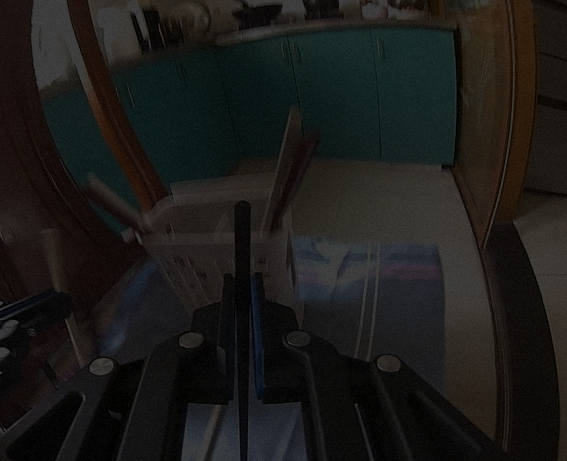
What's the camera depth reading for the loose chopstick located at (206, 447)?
22.4 cm, roughly.
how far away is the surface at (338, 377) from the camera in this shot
Around 6.6 cm.
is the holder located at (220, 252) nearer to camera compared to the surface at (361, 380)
no
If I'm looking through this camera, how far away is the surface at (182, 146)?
The camera is 119.2 cm from the surface at (182, 146).
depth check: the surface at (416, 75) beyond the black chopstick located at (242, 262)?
yes
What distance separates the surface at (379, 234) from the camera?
That's 112.2 cm.
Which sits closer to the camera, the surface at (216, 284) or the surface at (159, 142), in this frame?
The surface at (216, 284) is closest.
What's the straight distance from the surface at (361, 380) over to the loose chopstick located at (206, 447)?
Roughly 24.9 cm in a straight line.
